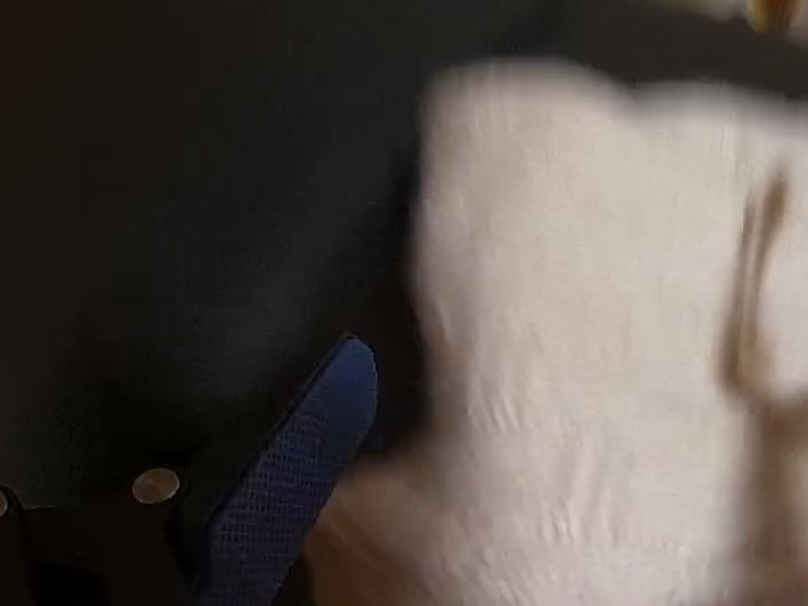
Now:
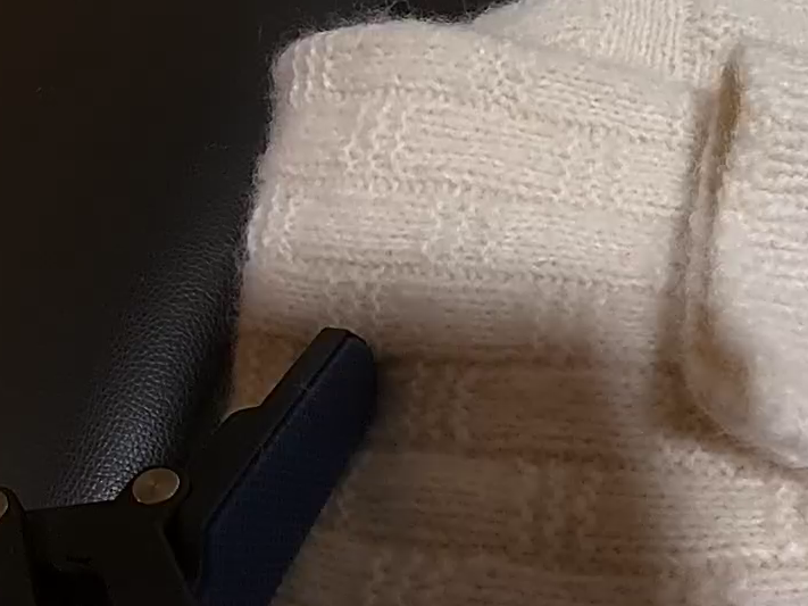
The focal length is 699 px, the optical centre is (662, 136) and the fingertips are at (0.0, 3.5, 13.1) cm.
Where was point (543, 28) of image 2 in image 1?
[652, 122]
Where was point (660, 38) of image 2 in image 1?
[723, 145]
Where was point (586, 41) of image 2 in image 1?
[679, 137]
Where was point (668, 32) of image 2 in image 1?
[728, 142]
